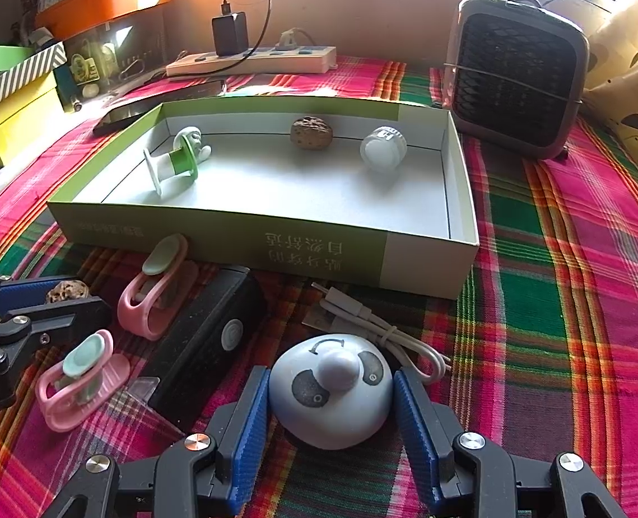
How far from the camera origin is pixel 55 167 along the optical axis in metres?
0.285

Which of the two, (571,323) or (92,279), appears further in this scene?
(92,279)

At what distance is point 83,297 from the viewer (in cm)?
13.6

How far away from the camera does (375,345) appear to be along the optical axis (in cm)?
12.0

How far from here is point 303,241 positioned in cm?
14.1

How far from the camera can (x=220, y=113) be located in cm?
26.0

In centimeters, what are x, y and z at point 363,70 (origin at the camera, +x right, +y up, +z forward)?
(5.8, 26.1, 42.2)

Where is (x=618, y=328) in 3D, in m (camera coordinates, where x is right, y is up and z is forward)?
(0.163, -0.034, 0.132)

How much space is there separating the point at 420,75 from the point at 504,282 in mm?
371

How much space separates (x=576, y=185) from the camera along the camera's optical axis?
22.9 centimetres

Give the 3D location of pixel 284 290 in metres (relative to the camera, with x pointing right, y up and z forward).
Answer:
(-0.016, -0.014, 0.157)

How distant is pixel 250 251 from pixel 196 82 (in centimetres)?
40.3

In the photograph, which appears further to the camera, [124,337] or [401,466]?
[124,337]

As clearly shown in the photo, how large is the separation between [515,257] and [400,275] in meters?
0.079

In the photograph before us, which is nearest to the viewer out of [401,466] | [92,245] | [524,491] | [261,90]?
[524,491]

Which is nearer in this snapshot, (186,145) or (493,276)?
(493,276)

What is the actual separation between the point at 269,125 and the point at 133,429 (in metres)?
0.230

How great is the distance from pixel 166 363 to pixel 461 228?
5.40 inches

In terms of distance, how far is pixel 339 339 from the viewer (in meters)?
0.116

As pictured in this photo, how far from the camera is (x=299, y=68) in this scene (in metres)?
0.406

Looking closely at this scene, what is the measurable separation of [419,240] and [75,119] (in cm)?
54.5

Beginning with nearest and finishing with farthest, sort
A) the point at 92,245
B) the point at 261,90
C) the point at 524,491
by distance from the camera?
the point at 524,491 → the point at 92,245 → the point at 261,90

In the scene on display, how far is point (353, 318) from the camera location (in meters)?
0.133
